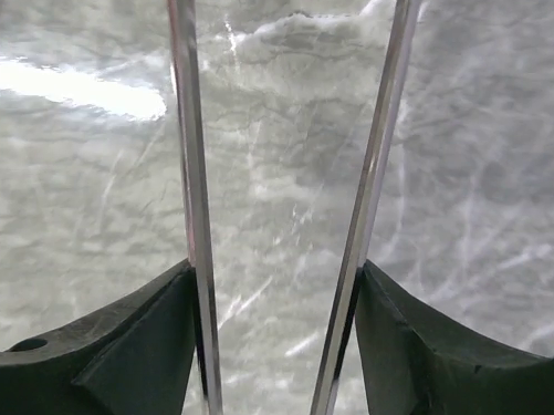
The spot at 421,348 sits 0.073 m from the camera.
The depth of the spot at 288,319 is 0.244 m.
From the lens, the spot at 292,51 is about 0.176 m away.
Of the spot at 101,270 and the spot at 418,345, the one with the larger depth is the spot at 101,270.
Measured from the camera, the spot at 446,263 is 0.221 m away.
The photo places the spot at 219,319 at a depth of 0.246 m.
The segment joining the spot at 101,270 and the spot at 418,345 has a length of 0.198 m.
